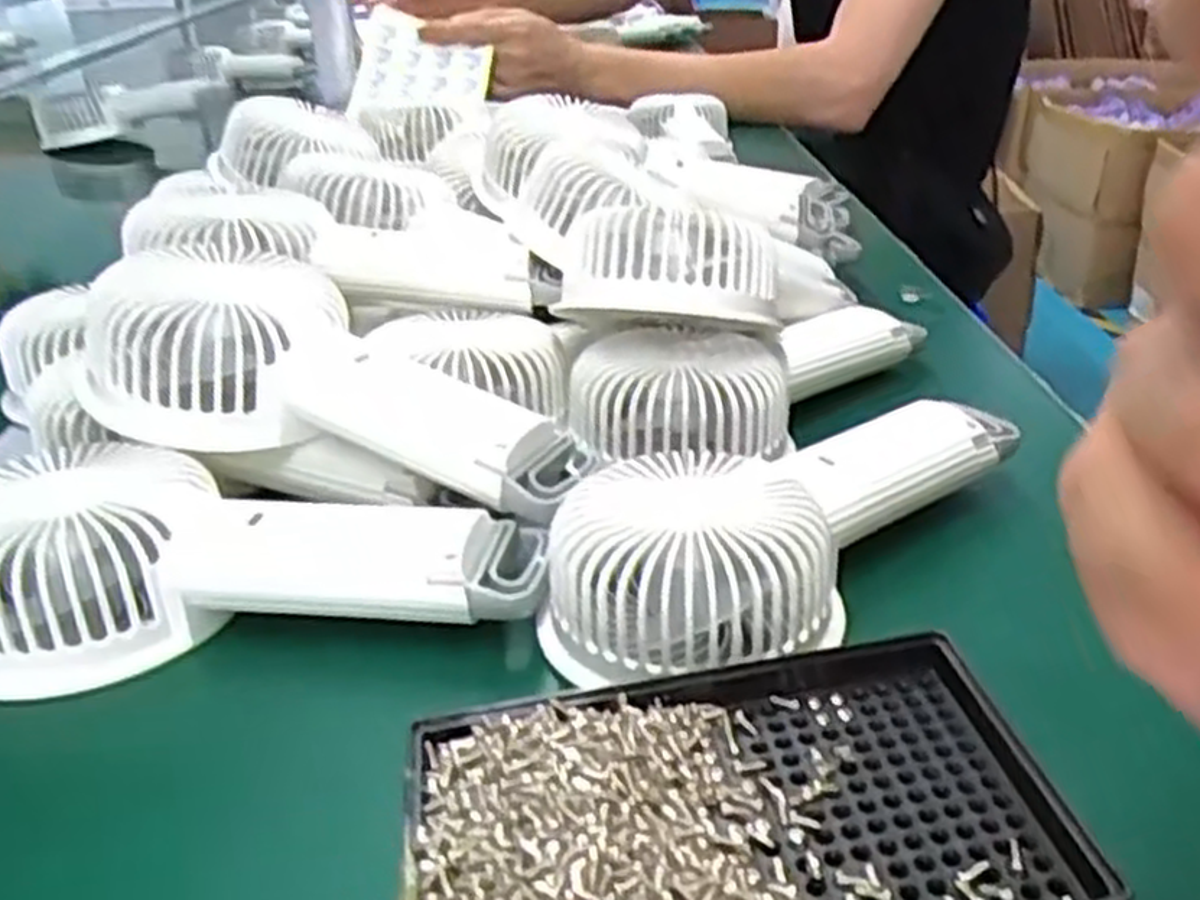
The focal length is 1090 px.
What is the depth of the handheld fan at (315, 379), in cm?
36.7
